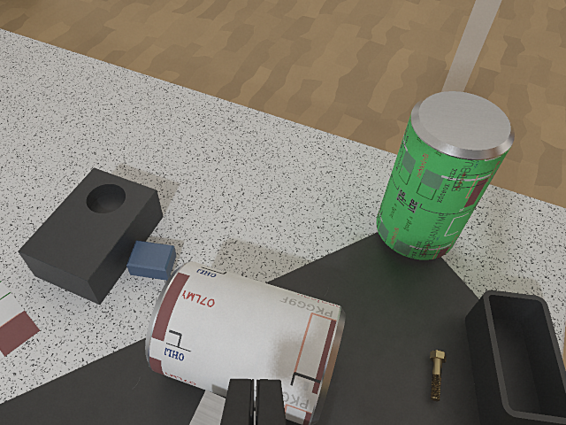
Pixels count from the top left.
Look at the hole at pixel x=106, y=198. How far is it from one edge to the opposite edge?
~3.1 cm

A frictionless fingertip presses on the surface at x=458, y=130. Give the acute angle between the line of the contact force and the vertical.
~0 degrees

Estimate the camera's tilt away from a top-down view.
~39 degrees

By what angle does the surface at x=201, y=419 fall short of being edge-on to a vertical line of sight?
~90 degrees

